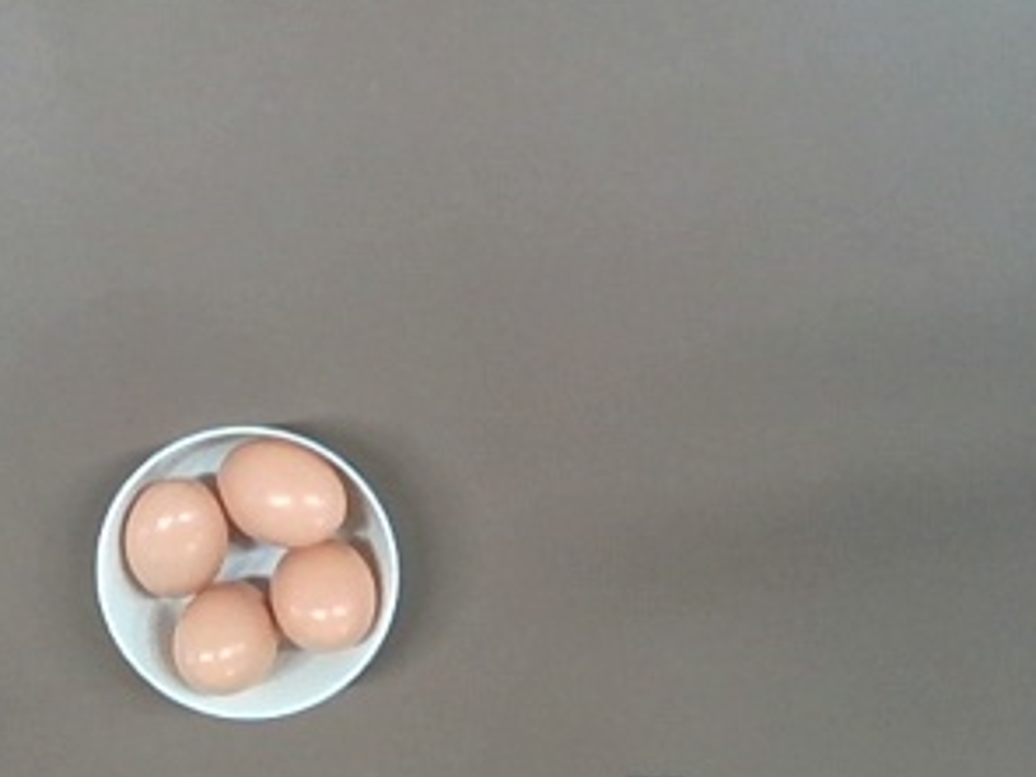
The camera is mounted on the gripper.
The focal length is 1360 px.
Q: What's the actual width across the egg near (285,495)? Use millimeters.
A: 48 millimeters
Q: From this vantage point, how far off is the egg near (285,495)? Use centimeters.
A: 52.7 centimeters
